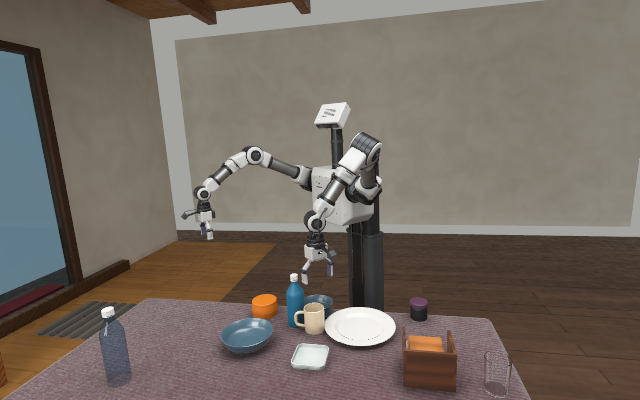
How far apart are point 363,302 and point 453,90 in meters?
3.97

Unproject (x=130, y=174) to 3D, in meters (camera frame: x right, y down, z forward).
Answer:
(-2.283, -0.307, 4.184)

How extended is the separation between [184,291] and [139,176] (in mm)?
1781

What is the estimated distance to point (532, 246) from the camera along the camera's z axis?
4.20 meters

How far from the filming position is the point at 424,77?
4921 mm

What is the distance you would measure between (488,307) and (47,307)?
3.80 metres

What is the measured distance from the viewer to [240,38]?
5.32 meters

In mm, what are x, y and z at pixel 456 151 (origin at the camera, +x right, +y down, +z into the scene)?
(1979, -703, 5034)

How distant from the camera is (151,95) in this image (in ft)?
14.95

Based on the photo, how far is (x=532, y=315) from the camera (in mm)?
2709

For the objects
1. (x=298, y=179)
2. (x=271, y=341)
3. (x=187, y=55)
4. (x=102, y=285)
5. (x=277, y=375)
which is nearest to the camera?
(x=277, y=375)

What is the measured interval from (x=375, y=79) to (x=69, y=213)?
410.1 centimetres

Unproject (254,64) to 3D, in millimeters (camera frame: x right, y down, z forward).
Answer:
(-1011, -2091, 5358)

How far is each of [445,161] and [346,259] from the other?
7.345 feet

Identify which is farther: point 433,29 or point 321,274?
point 433,29

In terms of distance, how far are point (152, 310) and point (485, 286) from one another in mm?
2865

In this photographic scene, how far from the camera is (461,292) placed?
3131 mm

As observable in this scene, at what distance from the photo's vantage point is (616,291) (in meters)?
3.02

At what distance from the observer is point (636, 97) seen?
4475 millimetres

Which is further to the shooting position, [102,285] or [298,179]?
[102,285]

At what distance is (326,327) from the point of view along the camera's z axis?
1.27 meters

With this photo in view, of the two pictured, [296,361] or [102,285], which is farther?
[102,285]

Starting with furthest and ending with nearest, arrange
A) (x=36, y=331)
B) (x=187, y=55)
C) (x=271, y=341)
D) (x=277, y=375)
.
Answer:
(x=187, y=55) → (x=36, y=331) → (x=271, y=341) → (x=277, y=375)
